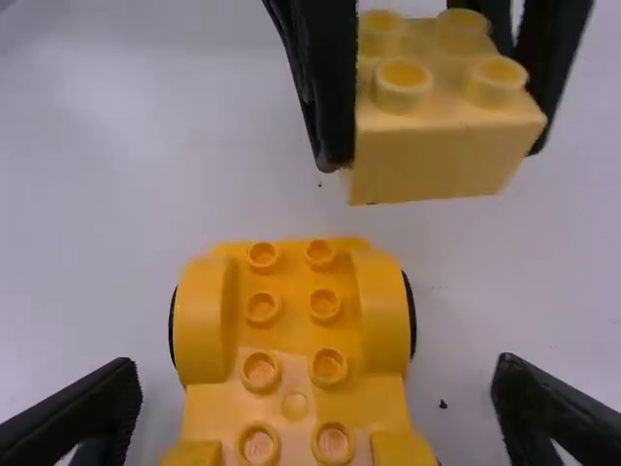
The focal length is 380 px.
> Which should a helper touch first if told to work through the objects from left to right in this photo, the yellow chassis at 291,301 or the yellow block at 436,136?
The yellow chassis.
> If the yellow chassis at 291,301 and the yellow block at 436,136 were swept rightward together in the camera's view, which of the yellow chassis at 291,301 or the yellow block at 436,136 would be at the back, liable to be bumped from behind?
The yellow chassis.
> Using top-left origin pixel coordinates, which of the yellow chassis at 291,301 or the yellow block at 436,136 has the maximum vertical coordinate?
The yellow chassis.
